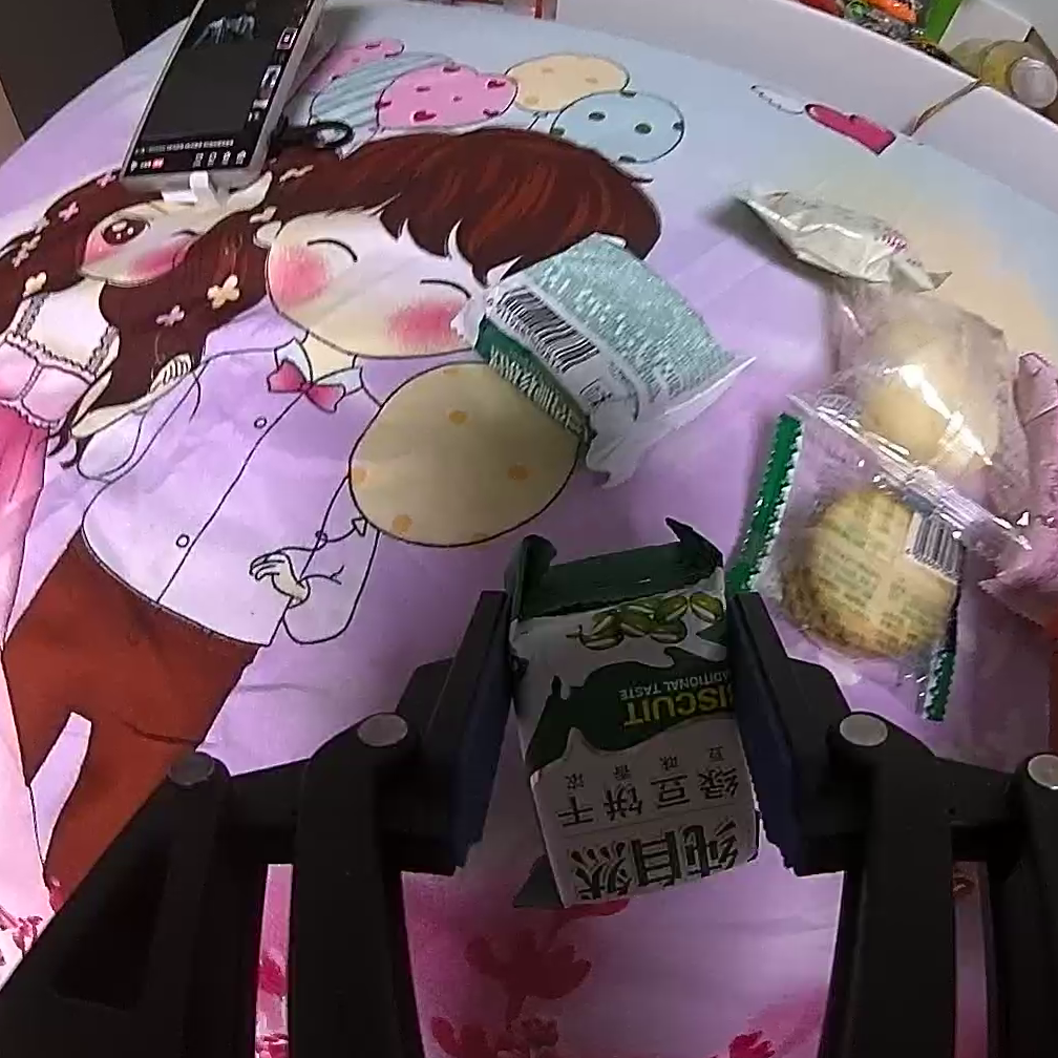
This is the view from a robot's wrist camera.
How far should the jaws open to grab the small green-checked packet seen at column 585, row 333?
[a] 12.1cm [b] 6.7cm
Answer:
b
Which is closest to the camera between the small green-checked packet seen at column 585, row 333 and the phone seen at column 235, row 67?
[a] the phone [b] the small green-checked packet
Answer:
b
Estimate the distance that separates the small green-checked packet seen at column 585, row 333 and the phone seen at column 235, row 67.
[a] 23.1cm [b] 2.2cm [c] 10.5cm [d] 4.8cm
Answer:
a
